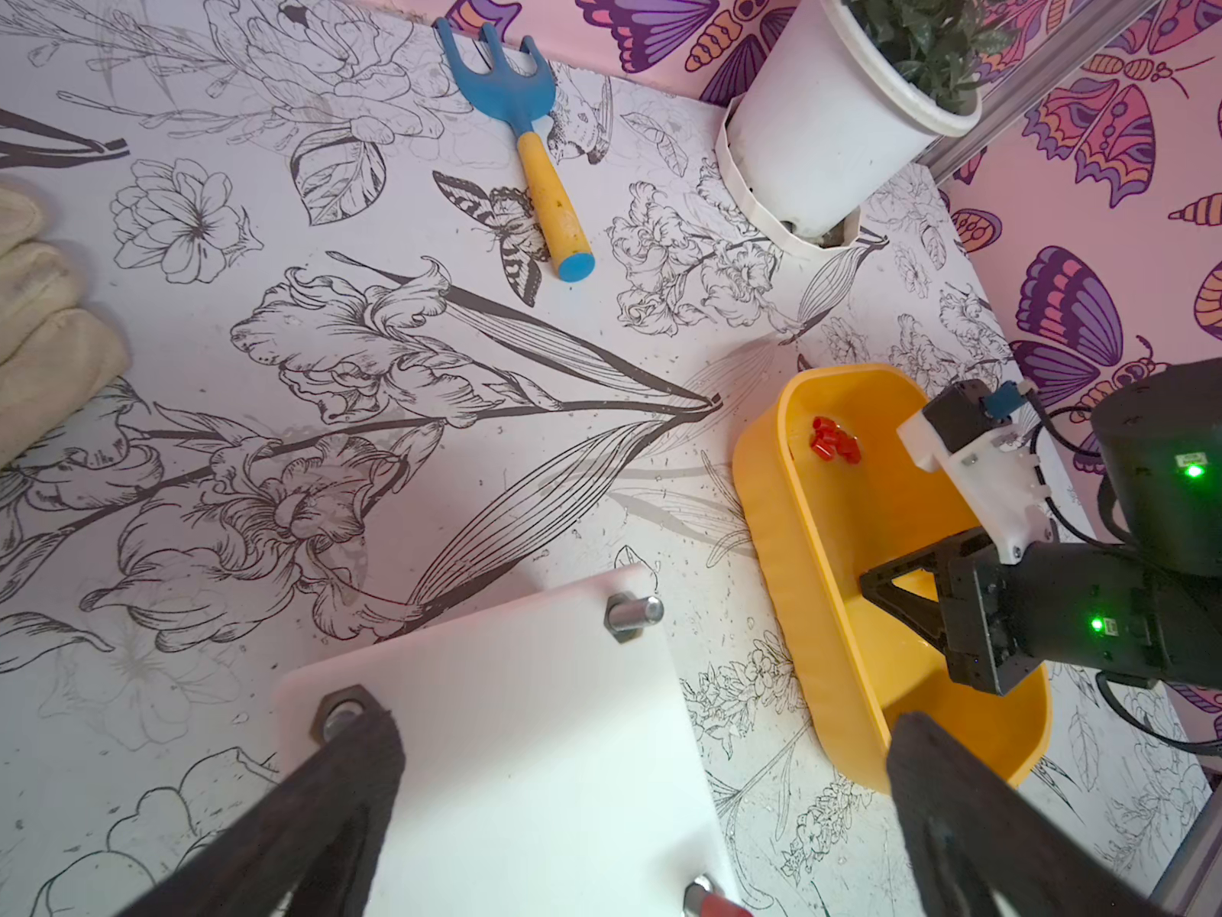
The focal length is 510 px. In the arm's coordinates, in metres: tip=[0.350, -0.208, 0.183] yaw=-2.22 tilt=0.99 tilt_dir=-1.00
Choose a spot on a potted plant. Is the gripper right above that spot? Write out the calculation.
Potted plant: at (864, 87)
Going straight down, the gripper lands at: (546, 729)
Gap right in the image ≈ 0.184 m
Gap up in the image ≈ 0.363 m
Image right, in the arm's axes = (cos(yaw), sin(yaw)) = (cos(-2.22), sin(-2.22)) = (-0.605, -0.797)
Image up, in the arm's axes = (-sin(yaw), cos(yaw)) = (0.797, -0.605)
Move = gap right * image right + gap up * image up = 0.184 * (-0.605, -0.797) + 0.363 * (0.797, -0.605) = (0.178, -0.366) m
Target = tip + move = (0.350, -0.208) + (0.178, -0.366) = (0.528, -0.574) m
Length of the move = sqrt(0.178^2 + (-0.366)^2) = 0.407 m
Lined up (within 0.02 m)? 0.407 >= 0.02, so no
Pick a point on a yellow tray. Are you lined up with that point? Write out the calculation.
Yellow tray: at (838, 517)
Going straight down, the gripper lands at: (546, 729)
Gap right in the image ≈ 0.247 m
Gap up in the image ≈ 0.125 m
Image right, in the arm's axes = (cos(yaw), sin(yaw)) = (cos(-2.22), sin(-2.22)) = (-0.605, -0.797)
Image up, in the arm's axes = (-sin(yaw), cos(yaw)) = (0.797, -0.605)
Move = gap right * image right + gap up * image up = 0.247 * (-0.605, -0.797) + 0.125 * (0.797, -0.605) = (-0.050, -0.272) m
Target = tip + move = (0.350, -0.208) + (-0.050, -0.272) = (0.300, -0.480) m
Length of the move = sqrt((-0.050)^2 + (-0.272)^2) = 0.277 m
Lined up (within 0.02 m)? 0.277 >= 0.02, so no
